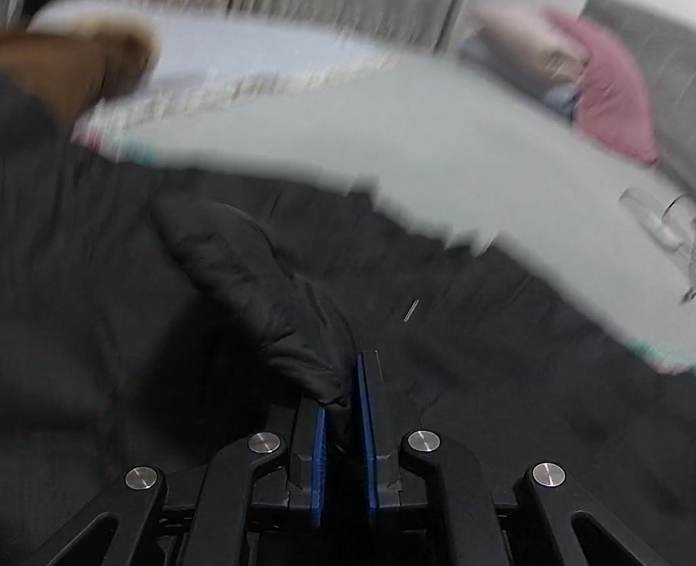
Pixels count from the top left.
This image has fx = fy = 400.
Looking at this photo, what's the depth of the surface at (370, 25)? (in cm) 197.9 centimetres
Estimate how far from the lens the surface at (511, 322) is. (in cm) 27.0 centimetres
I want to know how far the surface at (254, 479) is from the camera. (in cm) 7.1 centimetres
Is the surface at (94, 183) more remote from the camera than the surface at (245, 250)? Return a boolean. True
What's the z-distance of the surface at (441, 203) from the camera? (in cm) 43.8 centimetres
